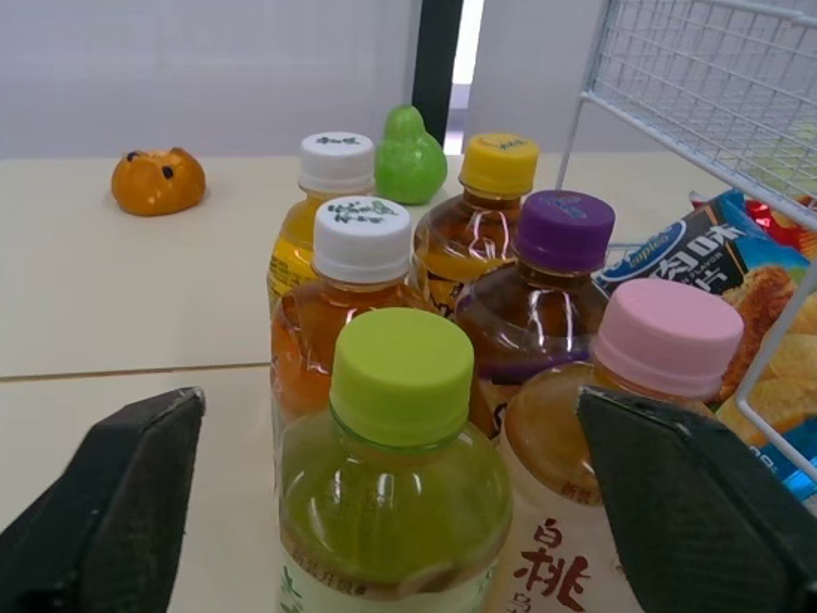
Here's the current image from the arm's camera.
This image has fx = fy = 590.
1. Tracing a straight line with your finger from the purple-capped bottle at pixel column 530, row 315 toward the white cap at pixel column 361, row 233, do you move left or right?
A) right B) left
B)
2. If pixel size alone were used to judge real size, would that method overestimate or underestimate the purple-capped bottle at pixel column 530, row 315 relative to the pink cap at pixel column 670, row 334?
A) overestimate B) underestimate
B)
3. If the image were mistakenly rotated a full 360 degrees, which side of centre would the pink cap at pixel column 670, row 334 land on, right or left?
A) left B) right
B)
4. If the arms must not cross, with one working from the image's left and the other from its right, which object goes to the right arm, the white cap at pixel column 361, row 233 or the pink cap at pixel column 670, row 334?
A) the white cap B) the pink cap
B)
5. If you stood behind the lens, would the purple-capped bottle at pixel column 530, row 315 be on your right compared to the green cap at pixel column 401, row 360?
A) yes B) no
A)
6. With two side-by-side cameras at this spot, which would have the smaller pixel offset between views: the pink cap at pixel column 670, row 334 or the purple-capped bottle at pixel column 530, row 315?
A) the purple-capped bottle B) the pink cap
A)
